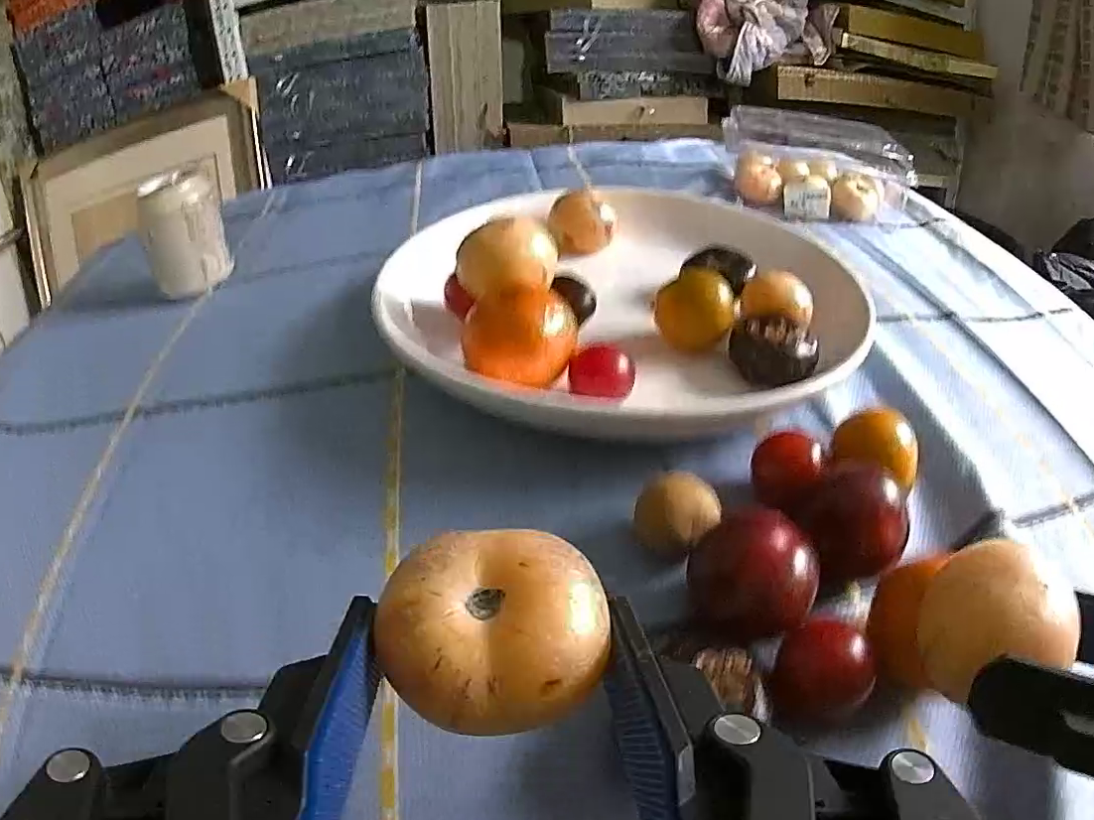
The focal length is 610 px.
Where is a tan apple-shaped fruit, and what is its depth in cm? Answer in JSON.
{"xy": [492, 631], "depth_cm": 10.3}
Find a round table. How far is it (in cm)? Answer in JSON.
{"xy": [143, 478], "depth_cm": 25.4}
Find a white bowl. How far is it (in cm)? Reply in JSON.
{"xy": [838, 368], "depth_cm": 21.1}
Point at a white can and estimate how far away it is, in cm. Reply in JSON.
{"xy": [183, 234], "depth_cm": 37.4}
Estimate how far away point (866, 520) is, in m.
0.166
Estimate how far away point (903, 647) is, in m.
0.134
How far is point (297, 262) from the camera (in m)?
0.425
